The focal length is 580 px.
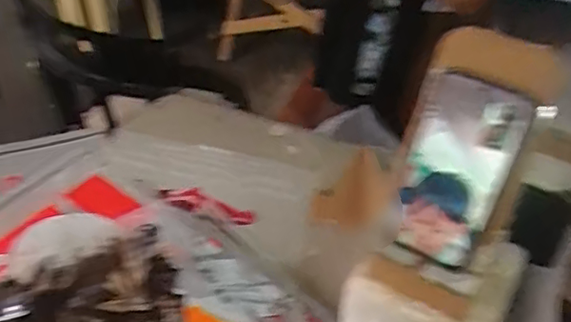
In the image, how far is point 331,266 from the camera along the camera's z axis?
729 millimetres

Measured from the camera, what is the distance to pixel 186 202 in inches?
31.15

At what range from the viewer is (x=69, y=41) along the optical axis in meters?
1.171

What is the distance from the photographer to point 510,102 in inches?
17.78

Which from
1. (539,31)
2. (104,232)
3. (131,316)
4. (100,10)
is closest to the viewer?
(131,316)

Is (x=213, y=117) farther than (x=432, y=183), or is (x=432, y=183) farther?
(x=213, y=117)

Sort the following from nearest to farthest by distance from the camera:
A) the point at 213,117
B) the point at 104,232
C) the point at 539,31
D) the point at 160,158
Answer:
the point at 104,232
the point at 160,158
the point at 213,117
the point at 539,31

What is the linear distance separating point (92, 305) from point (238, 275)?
157 millimetres

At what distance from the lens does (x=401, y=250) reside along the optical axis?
0.537 m

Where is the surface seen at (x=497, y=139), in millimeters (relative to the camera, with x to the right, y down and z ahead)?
(169, -17, 468)

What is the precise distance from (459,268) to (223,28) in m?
2.120

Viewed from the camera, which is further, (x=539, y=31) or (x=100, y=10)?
(x=100, y=10)

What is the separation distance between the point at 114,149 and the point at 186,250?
0.803 feet

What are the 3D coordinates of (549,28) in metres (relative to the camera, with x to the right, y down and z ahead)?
(0.525, -0.264, 1.163)

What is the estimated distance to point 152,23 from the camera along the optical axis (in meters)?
2.570

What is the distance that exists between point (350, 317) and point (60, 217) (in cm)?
39.8

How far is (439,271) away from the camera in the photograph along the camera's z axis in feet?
1.694

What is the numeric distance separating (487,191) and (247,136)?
1.529 ft

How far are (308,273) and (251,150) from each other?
226 mm

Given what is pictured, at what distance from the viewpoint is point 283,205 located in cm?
79.8

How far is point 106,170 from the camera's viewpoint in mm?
820

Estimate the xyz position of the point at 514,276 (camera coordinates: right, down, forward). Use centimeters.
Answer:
(23.2, 11.7, 59.3)

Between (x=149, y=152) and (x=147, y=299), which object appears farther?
(x=149, y=152)
